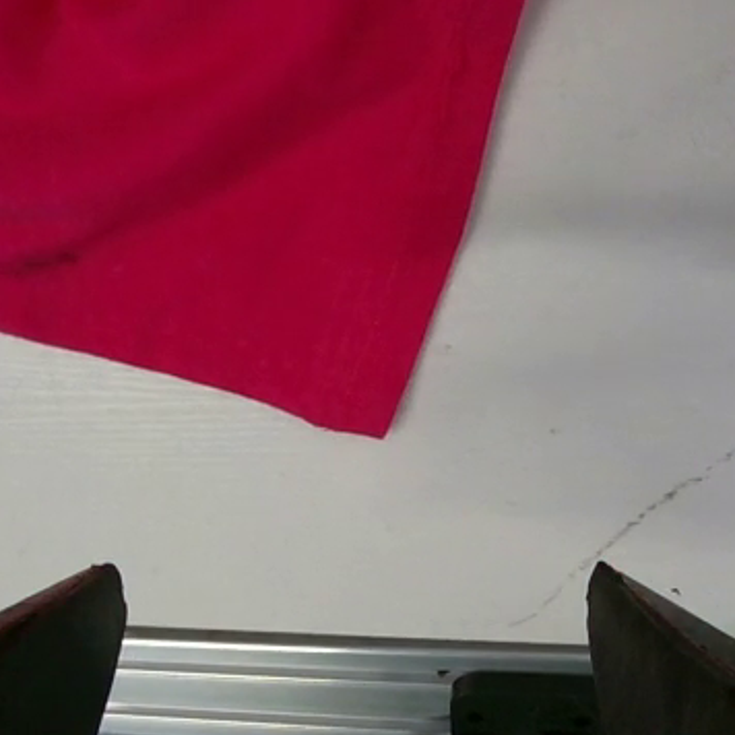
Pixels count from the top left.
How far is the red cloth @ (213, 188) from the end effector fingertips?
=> 12.6 cm
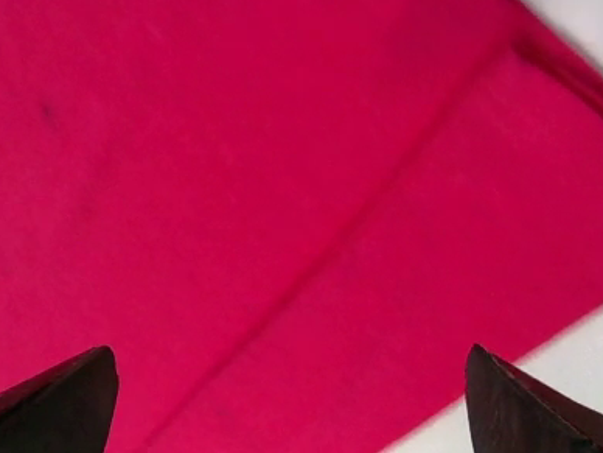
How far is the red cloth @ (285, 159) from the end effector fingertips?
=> 12.2 cm
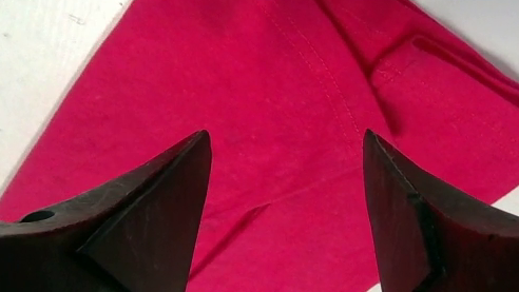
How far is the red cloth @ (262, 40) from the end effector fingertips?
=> 5.4 cm
